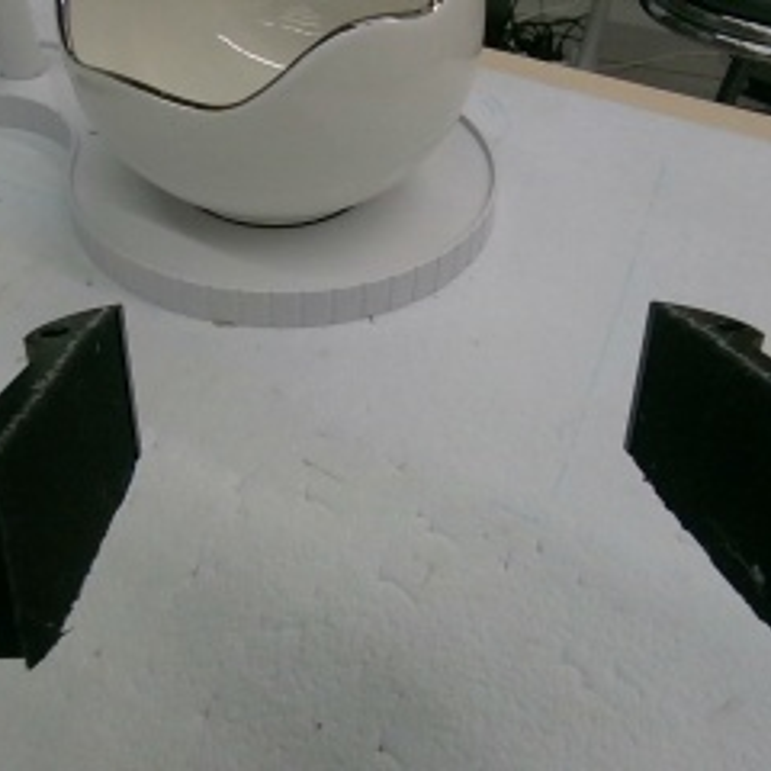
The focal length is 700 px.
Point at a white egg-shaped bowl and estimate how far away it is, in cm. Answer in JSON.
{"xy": [274, 104], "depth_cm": 18.2}
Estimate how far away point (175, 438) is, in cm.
19.8
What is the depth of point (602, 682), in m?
0.156
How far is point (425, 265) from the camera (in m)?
0.237
